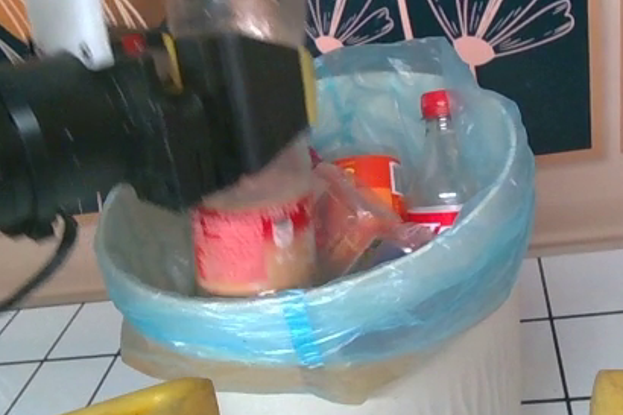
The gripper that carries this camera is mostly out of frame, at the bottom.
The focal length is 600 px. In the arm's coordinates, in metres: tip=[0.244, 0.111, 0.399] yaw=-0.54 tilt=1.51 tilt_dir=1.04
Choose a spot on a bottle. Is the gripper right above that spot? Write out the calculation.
Bottle: pixel (441, 190)
Where the gripper would land: below the image
Gap right in the image ≈ 0.004 m
Gap up in the image ≈ 0.300 m
Image right, in the arm's axes = (cos(yaw), sin(yaw)) = (cos(-0.54), sin(-0.54)) = (0.858, -0.514)
Image up, in the arm's axes = (-sin(yaw), cos(yaw)) = (0.514, 0.858)
Move = gap right × image right + gap up × image up = 0.004 × (0.858, -0.514) + 0.300 × (0.514, 0.858) = (0.158, 0.255) m
Target = tip + move = (0.244, 0.111) + (0.158, 0.255) = (0.402, 0.366) m
Distance to move = √(0.158² + 0.255²) = 0.300 m
Lined up (within 0.02 m)? 0.300 ≥ 0.02, so no
